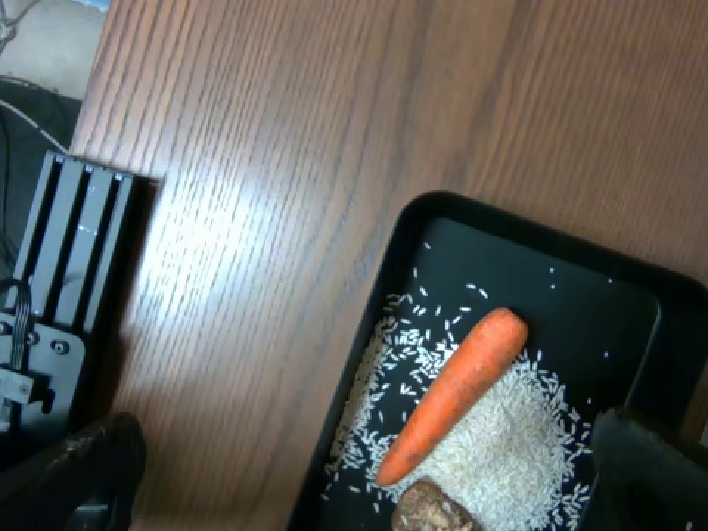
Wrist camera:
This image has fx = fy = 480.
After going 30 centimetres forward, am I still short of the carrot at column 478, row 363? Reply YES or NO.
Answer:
NO
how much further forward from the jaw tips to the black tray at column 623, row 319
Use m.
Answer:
0.183 metres
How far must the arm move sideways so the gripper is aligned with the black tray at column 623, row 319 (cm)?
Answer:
15.9 centimetres to the right
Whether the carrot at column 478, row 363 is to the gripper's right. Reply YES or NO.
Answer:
YES
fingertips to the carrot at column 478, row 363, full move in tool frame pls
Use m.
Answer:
0.064 metres to the right, 0.102 metres down and 0.156 metres forward
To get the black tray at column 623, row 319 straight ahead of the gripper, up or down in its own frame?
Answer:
down
